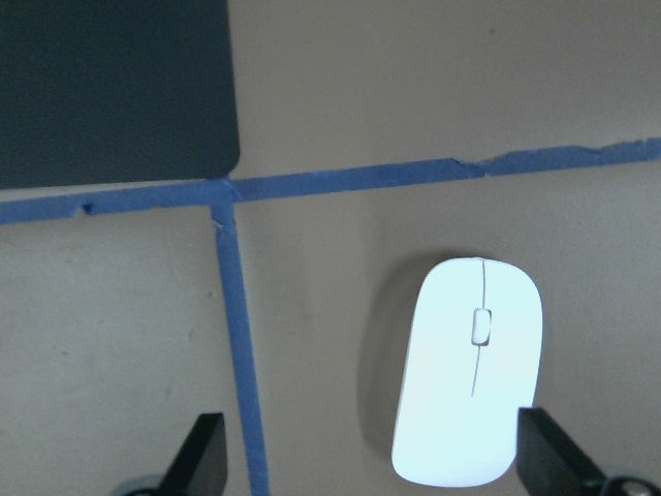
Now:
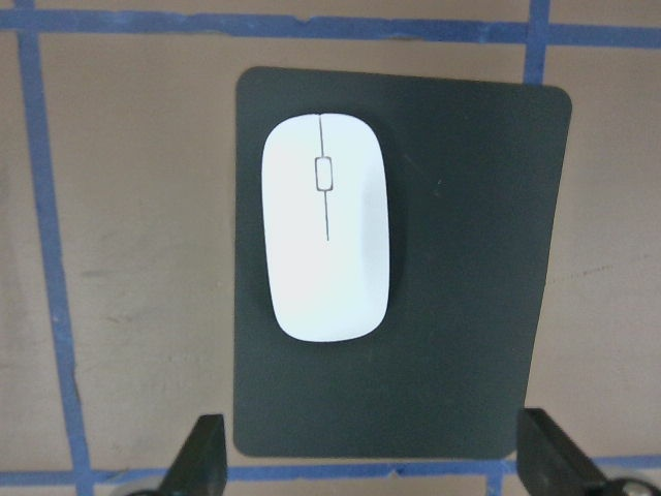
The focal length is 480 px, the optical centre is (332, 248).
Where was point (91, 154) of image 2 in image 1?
out of view
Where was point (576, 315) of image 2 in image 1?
out of view
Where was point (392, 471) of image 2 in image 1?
[72, 206]
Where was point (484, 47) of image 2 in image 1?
out of view
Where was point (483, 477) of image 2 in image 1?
[201, 207]
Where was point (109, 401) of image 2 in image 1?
out of view
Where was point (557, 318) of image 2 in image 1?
out of view
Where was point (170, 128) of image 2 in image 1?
out of view
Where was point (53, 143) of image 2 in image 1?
out of view
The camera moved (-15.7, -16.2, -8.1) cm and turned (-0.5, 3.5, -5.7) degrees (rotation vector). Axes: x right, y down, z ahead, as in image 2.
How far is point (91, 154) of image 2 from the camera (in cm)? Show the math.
Match in image 1: out of view, so can't triangulate
Depth ~ 22.8 cm
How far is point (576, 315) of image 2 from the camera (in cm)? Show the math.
Match in image 1: out of view, so can't triangulate
Depth ~ 26.2 cm
